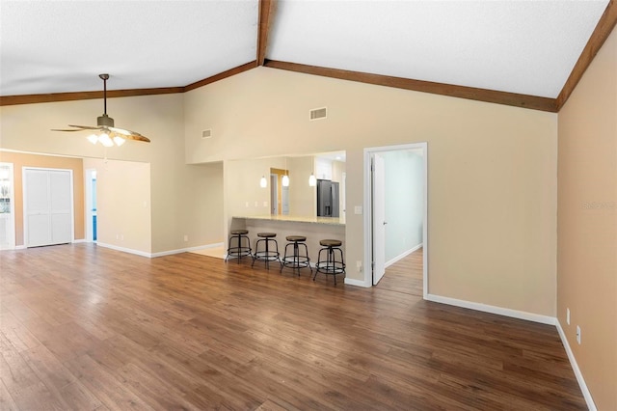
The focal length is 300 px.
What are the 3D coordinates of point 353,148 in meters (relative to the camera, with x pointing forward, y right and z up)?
(4.70, 0.70, 0.89)

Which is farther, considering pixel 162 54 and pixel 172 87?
pixel 172 87

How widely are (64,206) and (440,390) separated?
35.3 ft

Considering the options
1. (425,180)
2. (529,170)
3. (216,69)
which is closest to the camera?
(529,170)

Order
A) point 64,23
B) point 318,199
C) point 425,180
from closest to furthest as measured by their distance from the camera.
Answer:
point 64,23 → point 425,180 → point 318,199

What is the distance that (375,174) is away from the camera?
4777 millimetres

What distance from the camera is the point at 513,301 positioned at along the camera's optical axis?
3.50 m

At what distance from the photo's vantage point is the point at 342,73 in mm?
4594

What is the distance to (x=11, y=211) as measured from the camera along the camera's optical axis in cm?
801

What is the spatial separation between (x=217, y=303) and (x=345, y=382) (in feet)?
7.35

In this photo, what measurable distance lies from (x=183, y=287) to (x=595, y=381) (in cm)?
463

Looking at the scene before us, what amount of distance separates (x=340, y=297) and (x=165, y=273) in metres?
3.32

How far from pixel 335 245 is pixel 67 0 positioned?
167 inches

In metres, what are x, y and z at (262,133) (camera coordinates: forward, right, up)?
(5.77, -0.87, 1.37)

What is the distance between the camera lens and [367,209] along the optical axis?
4668mm

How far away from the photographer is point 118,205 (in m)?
8.02

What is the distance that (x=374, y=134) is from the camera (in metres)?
4.49

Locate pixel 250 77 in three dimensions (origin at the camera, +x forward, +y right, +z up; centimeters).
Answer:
(590, -113, 249)

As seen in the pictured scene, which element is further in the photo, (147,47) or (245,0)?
(147,47)

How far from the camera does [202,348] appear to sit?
2805 millimetres

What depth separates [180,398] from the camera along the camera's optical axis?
83.1 inches

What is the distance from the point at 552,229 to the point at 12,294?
7.08 m

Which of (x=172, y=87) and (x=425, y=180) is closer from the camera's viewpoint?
(x=425, y=180)
